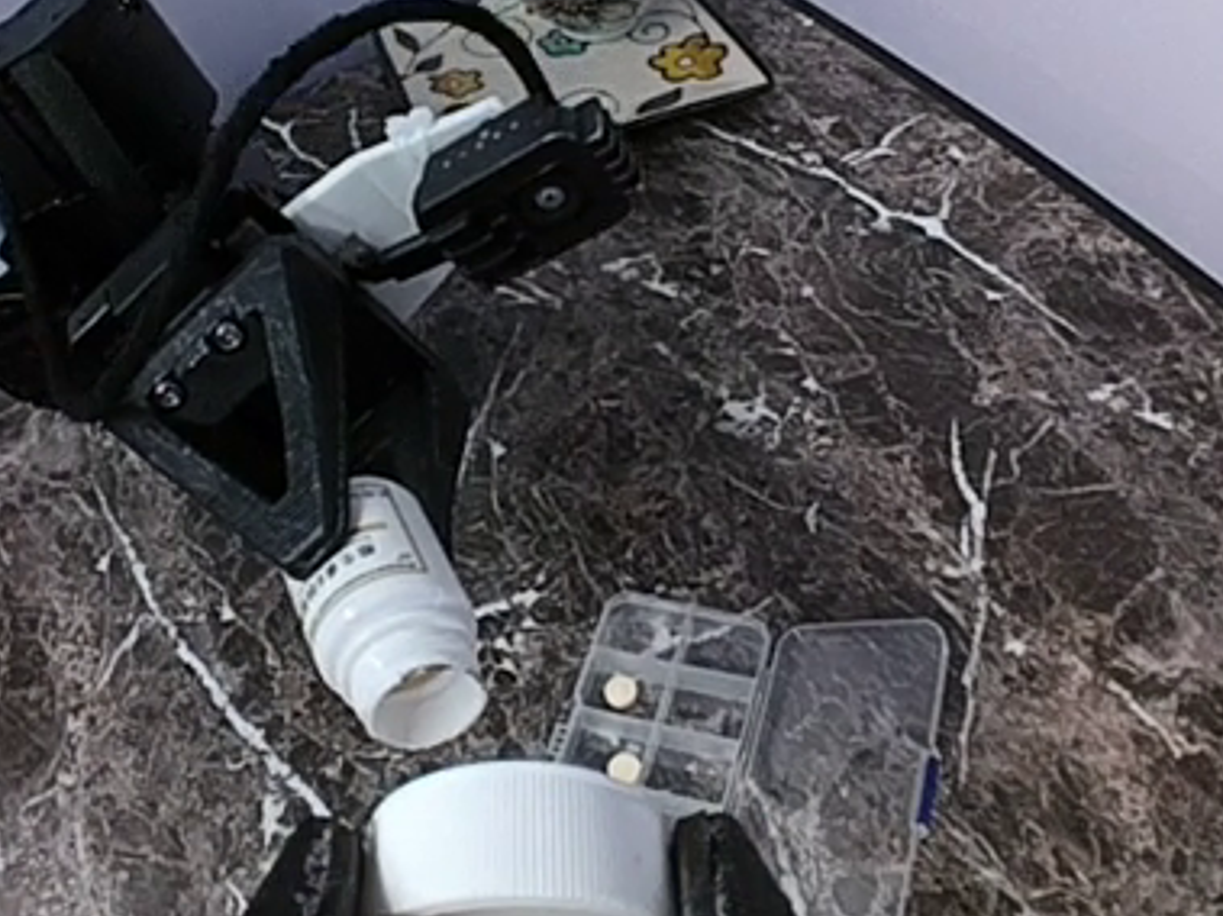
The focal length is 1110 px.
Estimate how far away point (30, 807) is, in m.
0.387
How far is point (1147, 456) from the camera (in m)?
0.432
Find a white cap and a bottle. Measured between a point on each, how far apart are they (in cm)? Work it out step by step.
White cap: pixel (517, 901), depth ≈ 7.7 cm
Bottle: pixel (388, 617), depth ≈ 20.9 cm
Offset in the image plane ≈ 2.9 cm
Depth offset = 20.9 − 7.7 = 13.2 cm
Straight-line distance = √(offset in the image plane² + depth offset²) = √(2.9² + 13.2²) = 13.5 cm
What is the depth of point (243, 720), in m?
0.410
